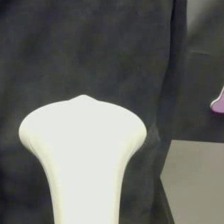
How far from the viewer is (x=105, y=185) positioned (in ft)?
0.38

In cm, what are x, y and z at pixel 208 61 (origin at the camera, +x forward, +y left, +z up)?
(73.2, -33.4, 21.1)

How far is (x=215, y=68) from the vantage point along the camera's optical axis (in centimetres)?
74.3

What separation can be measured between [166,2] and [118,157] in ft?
0.69

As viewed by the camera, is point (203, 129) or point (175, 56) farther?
point (203, 129)

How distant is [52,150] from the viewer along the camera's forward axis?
0.406ft

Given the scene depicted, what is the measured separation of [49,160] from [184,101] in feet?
2.35

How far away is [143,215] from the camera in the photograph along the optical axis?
10.84 inches

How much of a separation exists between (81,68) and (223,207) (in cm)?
26.6

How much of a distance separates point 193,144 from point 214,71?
16.54 inches

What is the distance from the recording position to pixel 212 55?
72.4cm

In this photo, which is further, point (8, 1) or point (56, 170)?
point (8, 1)

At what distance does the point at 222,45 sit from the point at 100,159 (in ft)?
2.55

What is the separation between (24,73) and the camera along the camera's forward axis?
8.38 inches

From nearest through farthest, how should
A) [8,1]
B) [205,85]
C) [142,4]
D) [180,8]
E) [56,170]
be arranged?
[56,170] → [8,1] → [142,4] → [180,8] → [205,85]

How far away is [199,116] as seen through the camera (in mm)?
798

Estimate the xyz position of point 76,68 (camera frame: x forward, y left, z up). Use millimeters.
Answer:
(220, 33, 50)

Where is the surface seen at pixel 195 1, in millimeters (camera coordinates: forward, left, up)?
(653, -288, 445)

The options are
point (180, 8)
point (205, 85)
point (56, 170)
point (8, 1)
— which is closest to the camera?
point (56, 170)

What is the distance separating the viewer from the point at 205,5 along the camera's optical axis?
0.66 m

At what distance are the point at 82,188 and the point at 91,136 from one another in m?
0.03

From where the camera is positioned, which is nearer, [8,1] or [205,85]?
[8,1]

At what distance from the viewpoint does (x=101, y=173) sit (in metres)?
0.12
